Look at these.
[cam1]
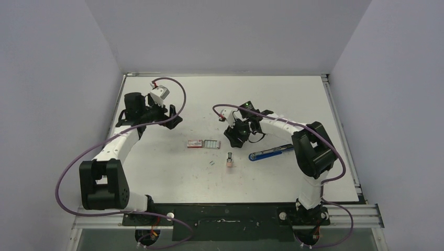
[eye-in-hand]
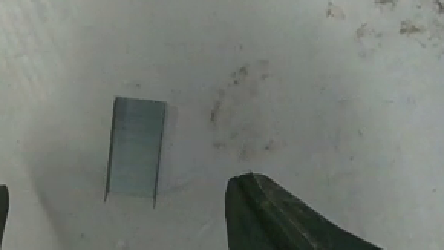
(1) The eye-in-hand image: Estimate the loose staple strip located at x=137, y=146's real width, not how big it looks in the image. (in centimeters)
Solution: 1.3
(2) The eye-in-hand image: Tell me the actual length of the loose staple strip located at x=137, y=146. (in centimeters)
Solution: 2.6
